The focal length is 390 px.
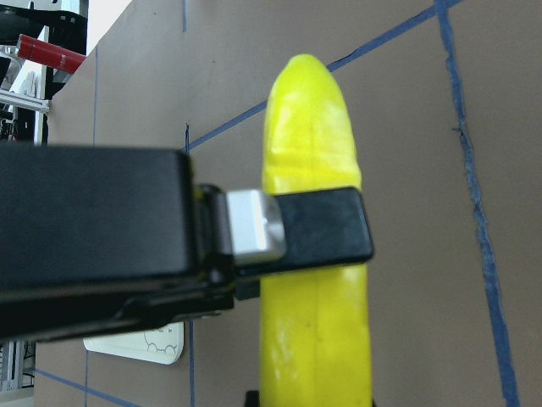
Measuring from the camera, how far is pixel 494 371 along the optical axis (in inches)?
10.81

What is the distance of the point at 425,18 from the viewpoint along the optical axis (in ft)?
1.11

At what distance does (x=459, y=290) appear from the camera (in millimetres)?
297

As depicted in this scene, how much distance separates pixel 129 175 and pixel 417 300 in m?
0.30

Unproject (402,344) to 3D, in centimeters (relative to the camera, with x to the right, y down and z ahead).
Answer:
(10.8, 11.8, 32.5)

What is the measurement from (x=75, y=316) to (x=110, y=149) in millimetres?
38

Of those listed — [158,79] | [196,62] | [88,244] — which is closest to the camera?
[88,244]

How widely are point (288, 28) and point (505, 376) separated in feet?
1.34

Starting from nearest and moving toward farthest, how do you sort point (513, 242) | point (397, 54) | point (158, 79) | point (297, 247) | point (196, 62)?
1. point (297, 247)
2. point (513, 242)
3. point (397, 54)
4. point (196, 62)
5. point (158, 79)

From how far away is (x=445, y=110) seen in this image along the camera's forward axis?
31.9 cm

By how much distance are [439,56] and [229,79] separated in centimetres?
30.0

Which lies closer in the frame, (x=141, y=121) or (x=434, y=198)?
(x=434, y=198)

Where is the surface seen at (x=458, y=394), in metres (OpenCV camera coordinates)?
(0.139, 0.143, 0.290)

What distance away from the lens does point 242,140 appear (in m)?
0.51

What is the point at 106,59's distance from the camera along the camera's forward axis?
35.73 inches

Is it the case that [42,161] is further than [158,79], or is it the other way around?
[158,79]

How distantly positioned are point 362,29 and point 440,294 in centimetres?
26.0

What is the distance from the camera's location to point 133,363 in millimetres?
659

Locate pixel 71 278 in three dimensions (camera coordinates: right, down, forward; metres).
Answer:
(-0.031, 0.012, 0.061)

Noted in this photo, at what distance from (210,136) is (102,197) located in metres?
0.51

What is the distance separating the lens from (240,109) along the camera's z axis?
51.8 cm

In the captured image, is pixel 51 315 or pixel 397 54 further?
pixel 397 54

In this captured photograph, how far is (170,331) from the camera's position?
0.58 m
